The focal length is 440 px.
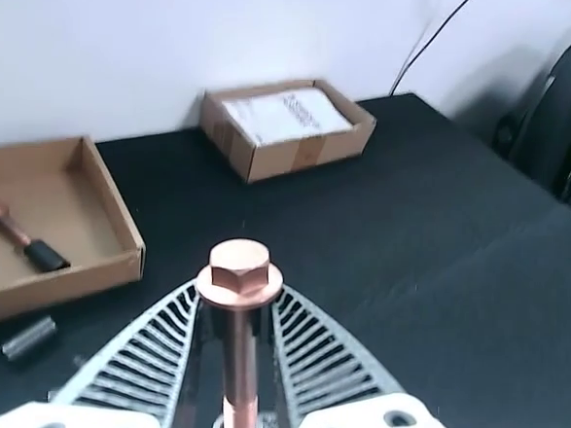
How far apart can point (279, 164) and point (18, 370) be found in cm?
37.9

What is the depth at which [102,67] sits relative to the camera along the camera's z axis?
1.783 feet

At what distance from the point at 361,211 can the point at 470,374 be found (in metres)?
0.245

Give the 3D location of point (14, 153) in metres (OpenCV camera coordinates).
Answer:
(-0.306, -0.068, 0.497)

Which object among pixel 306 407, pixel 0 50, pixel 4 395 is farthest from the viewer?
pixel 0 50

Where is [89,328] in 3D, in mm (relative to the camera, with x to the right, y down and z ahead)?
(-168, 98, 378)

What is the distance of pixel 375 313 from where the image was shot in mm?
438

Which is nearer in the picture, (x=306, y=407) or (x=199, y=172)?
(x=306, y=407)

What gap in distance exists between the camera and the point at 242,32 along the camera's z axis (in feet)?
2.036

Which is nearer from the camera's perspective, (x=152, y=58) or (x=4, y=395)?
(x=4, y=395)

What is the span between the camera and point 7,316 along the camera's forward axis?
0.371 meters

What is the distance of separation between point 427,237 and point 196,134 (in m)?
0.372

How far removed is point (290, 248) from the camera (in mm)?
497

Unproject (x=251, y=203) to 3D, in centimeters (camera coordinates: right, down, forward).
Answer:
(-4.3, -1.3, 55.6)

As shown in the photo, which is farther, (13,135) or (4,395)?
(13,135)

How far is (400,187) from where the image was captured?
64.7cm

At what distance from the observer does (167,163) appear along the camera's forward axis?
0.599 metres

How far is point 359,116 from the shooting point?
2.268 ft

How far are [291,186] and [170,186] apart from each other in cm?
16.0

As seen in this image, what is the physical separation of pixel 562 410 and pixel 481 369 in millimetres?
71

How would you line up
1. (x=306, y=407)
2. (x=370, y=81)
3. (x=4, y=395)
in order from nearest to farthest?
1. (x=306, y=407)
2. (x=4, y=395)
3. (x=370, y=81)

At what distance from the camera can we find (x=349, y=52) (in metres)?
0.750

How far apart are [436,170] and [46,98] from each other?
0.560 meters
